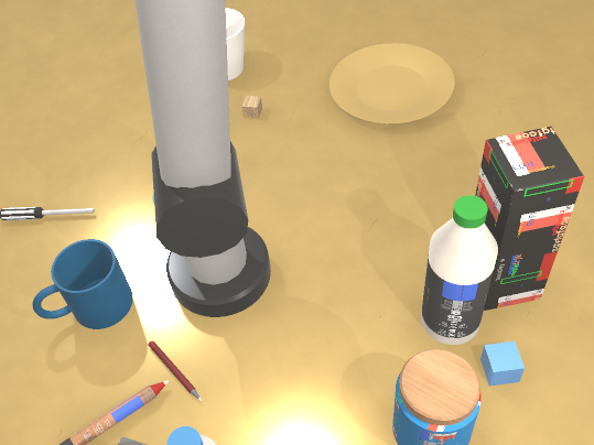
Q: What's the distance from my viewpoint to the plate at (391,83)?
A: 1.081m
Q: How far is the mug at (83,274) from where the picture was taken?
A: 0.869m
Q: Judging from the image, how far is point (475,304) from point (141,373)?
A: 0.381m
